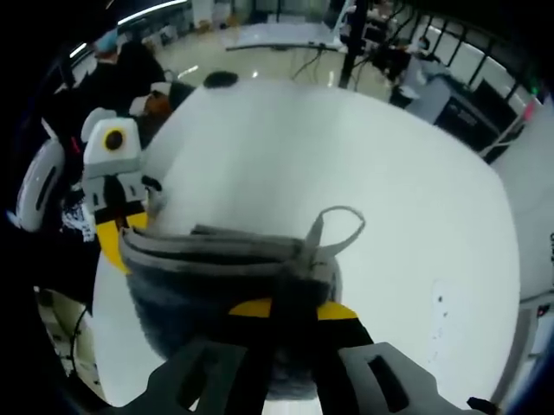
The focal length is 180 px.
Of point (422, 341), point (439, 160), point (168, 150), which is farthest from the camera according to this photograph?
point (439, 160)

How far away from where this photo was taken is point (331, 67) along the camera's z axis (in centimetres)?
157.9

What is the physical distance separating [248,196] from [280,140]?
0.117 meters

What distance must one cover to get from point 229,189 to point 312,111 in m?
0.233

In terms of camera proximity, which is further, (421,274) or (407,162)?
(407,162)

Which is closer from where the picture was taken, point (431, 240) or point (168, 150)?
point (431, 240)

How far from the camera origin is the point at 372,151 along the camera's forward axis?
29.7 centimetres

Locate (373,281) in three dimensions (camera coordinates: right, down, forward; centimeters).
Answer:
(10.9, 8.6, 21.1)

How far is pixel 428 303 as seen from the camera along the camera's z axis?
19.7cm

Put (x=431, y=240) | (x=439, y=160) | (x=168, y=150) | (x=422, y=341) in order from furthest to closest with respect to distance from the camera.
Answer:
(x=439, y=160), (x=168, y=150), (x=431, y=240), (x=422, y=341)

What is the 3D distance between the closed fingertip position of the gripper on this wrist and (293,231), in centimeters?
10.9

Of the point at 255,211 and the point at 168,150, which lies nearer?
the point at 255,211

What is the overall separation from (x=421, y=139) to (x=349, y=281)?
1.283ft

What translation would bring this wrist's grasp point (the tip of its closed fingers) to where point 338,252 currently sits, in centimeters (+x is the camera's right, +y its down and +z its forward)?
(4.9, -0.8, 9.6)

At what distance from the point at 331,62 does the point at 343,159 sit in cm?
219.7

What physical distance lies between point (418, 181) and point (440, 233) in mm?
106

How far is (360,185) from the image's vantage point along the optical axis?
0.872 feet

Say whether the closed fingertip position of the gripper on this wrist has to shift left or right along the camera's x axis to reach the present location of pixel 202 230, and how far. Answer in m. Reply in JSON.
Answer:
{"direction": "left", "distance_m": 0.125}

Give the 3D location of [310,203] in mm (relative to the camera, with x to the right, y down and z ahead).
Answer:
(28, -16, 248)

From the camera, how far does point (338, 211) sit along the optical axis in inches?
9.68

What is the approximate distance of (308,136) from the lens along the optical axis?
0.979ft

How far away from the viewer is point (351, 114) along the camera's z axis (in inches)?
13.28

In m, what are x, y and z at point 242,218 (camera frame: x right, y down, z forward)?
(-0.061, 0.004, 0.233)

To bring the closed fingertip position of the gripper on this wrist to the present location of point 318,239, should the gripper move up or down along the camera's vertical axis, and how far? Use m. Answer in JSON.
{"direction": "up", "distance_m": 0.026}

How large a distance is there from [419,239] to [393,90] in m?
2.299

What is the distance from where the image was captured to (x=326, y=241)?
0.749 ft

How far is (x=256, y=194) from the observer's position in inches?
9.74
